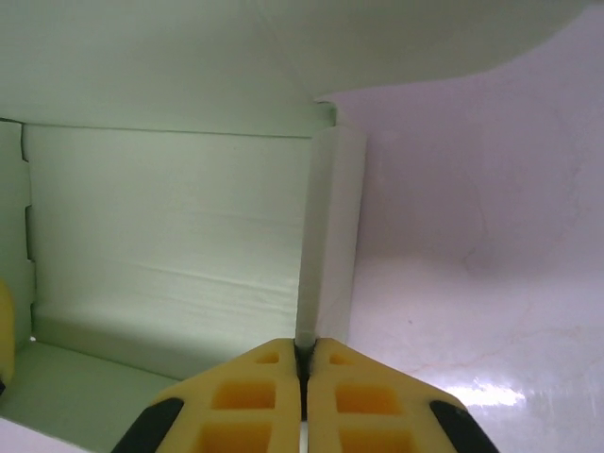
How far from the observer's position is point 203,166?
0.135 meters

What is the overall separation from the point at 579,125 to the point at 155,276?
0.150 metres

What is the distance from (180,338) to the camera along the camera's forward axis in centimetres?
14.9

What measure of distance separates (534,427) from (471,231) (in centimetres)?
6.4

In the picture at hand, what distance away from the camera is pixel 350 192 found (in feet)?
0.351

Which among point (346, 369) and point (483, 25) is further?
point (483, 25)

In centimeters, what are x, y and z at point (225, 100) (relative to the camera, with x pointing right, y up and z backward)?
(-2.5, 4.2, -12.3)

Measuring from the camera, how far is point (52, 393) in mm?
148

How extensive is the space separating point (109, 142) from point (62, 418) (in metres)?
0.107

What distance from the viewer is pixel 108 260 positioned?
15.6 cm

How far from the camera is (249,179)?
0.130 metres

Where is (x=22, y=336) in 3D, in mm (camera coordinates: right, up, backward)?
(-129, -51, -171)

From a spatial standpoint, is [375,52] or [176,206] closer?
[375,52]

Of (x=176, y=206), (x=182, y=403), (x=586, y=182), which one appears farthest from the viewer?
(x=176, y=206)

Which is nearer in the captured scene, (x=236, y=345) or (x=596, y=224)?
(x=596, y=224)

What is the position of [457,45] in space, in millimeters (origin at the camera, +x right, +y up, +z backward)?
(44, 51, -103)

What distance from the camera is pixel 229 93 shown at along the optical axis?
121 mm

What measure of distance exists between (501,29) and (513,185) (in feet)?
0.139

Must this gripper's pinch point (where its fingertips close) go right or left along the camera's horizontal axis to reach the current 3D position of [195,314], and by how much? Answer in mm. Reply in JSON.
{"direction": "left", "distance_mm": 42}

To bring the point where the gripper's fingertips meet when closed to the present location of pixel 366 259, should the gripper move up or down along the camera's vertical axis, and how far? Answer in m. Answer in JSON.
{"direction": "up", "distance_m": 0.023}

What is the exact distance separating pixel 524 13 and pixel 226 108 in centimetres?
9.0

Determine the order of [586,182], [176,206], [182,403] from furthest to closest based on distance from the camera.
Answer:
[176,206], [586,182], [182,403]

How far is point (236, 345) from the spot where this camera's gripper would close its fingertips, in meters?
0.055

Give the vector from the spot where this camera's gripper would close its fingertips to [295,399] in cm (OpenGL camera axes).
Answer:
(-0.2, 0.4, 3.0)

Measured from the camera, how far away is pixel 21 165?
0.161m

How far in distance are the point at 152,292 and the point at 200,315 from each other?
24 millimetres

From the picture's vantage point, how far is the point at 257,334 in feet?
0.451
